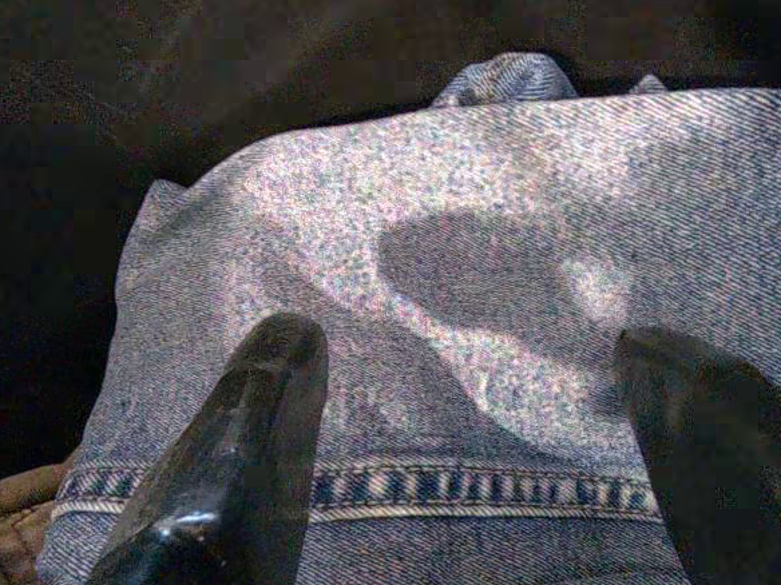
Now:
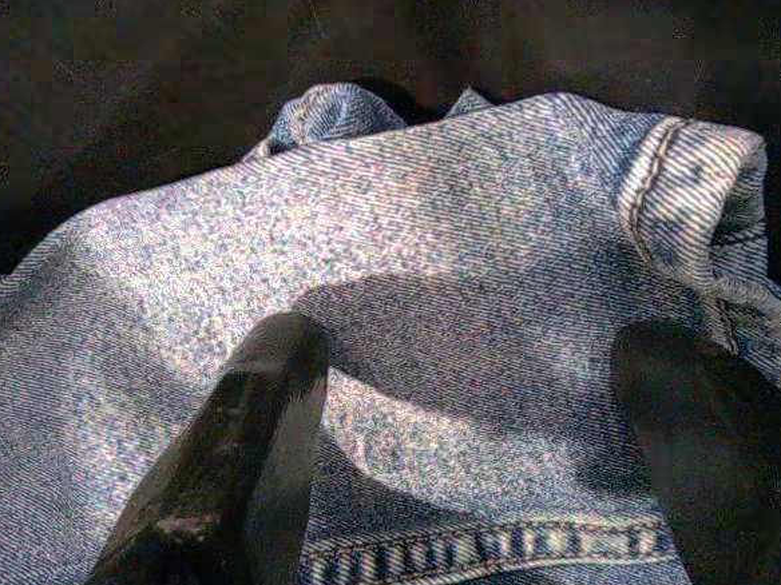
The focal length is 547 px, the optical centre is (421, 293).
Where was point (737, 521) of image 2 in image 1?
on the gripper
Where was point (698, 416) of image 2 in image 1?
on the gripper
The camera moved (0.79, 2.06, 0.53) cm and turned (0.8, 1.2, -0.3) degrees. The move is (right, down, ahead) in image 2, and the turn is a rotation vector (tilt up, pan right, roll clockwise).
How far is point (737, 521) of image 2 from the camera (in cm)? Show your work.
In image 1: it moves with the camera, so can't triangulate
Depth: about 6.8 cm
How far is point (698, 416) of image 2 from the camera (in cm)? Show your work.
In image 1: it moves with the camera, so can't triangulate
Depth: about 7.5 cm
